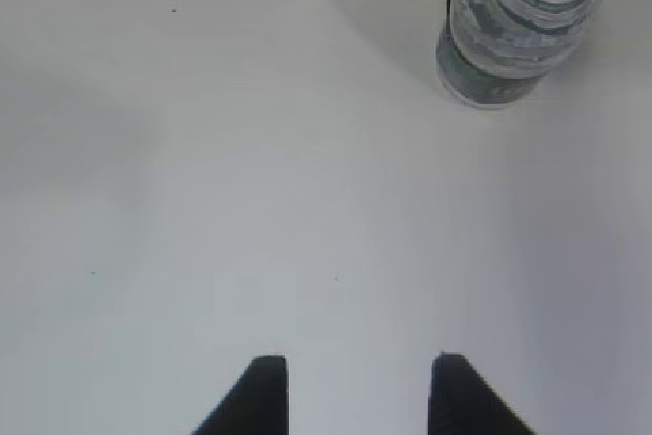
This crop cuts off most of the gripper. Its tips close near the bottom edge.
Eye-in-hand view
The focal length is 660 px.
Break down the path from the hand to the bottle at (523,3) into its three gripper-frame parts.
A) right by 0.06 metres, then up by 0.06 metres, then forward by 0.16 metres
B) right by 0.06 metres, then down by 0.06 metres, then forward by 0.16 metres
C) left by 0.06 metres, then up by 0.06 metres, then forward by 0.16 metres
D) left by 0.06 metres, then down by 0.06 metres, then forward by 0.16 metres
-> A) right by 0.06 metres, then up by 0.06 metres, then forward by 0.16 metres
